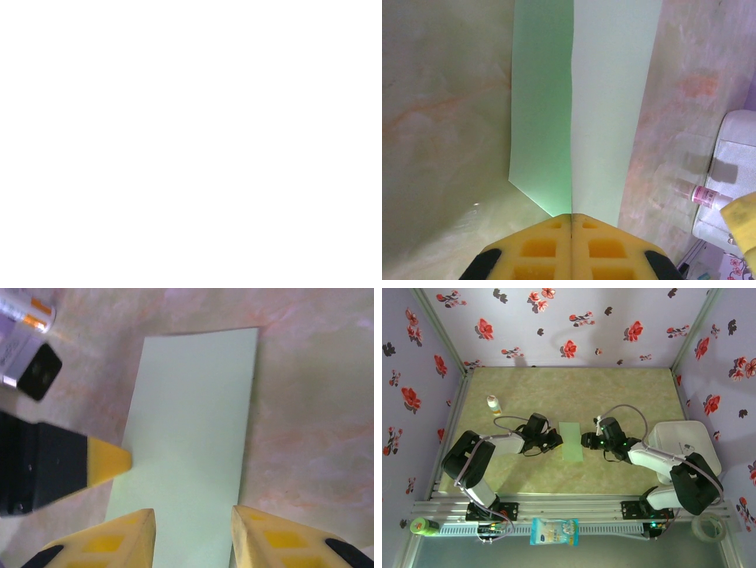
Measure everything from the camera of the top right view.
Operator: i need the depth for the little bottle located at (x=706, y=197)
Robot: 35.2 centimeters or so.
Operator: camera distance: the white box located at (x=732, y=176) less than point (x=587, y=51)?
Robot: no
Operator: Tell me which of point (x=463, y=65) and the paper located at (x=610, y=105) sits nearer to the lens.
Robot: point (x=463, y=65)
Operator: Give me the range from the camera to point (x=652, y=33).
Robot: Depth: 16.0 centimeters.
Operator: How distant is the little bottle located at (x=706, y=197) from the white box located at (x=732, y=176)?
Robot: approx 7.3 centimeters
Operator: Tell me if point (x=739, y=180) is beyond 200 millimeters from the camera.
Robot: yes
